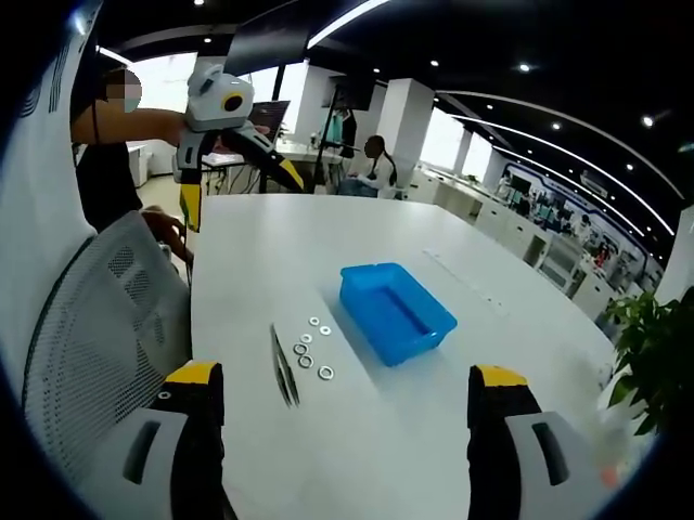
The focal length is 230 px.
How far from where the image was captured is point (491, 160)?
4868mm

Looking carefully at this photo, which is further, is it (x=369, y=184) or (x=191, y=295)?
(x=369, y=184)

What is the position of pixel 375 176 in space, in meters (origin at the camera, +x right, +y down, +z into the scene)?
(0.291, -0.973, 2.364)

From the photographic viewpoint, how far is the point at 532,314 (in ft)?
1.53

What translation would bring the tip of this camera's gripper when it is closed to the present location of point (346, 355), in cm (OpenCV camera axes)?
(-0.7, 5.7, 15.8)

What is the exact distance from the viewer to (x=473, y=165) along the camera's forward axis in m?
5.03

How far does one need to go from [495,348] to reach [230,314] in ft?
1.47

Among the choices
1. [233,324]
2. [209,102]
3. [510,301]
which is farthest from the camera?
[510,301]

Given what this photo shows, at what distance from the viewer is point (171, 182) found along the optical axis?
9.019 feet

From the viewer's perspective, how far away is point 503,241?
221.6 centimetres

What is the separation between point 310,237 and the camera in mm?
542

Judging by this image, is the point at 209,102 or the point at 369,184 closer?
the point at 209,102

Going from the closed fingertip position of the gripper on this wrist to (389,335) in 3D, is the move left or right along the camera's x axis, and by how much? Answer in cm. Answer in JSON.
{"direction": "right", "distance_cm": 4.6}

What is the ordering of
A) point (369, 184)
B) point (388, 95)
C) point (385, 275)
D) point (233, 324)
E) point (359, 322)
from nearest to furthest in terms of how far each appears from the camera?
point (233, 324) → point (359, 322) → point (385, 275) → point (369, 184) → point (388, 95)

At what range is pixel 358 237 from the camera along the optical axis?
0.60 m

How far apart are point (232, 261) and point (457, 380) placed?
429 mm

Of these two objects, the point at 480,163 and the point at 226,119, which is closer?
the point at 226,119

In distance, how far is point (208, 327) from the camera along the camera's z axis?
259 millimetres

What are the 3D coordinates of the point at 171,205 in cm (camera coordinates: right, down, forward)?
(-212.4, -71.7, 207.9)

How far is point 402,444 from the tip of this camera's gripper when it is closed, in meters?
0.16

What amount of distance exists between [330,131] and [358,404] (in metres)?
2.04

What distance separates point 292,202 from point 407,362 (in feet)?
2.04

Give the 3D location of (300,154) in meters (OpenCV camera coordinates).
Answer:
(-0.488, -1.124, 2.102)

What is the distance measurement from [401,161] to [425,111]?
235.3 centimetres

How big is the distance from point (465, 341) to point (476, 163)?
630.8 centimetres

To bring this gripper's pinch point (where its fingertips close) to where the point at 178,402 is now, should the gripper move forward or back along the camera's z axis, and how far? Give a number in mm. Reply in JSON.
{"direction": "back", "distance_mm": 67}

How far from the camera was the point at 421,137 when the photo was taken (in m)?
3.96
